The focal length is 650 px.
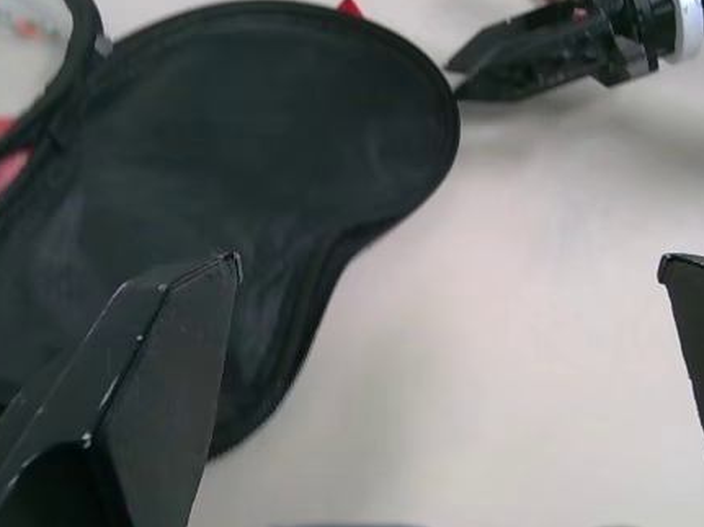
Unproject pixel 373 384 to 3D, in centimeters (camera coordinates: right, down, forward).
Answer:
(0.7, 4.0, 21.9)

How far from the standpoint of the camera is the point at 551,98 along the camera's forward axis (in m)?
0.345

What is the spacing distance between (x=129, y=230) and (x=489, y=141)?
0.172 m

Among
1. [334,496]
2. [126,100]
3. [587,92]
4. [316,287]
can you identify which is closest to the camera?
[334,496]

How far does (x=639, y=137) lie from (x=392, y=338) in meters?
0.197

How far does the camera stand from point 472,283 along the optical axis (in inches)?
9.96

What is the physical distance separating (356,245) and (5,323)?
121mm

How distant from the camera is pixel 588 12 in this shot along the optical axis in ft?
0.946

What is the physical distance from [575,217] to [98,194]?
200 mm

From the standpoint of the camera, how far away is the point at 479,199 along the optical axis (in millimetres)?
284

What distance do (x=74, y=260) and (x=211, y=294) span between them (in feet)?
0.502

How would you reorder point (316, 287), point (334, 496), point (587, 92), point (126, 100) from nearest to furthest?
point (334, 496) < point (316, 287) < point (126, 100) < point (587, 92)

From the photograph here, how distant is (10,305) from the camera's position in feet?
0.693

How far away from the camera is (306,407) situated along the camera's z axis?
0.211 metres

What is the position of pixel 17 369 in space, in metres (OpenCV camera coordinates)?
(-0.098, 0.031, 0.198)

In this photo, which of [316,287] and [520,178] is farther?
[520,178]

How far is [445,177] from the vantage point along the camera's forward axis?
28.5 cm

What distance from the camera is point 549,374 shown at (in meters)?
0.230

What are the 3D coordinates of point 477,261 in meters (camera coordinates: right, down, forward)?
(0.051, -0.001, 0.260)

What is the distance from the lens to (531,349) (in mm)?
236

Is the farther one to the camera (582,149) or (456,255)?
(582,149)

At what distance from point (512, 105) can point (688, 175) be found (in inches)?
3.86

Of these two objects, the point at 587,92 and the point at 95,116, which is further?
the point at 587,92
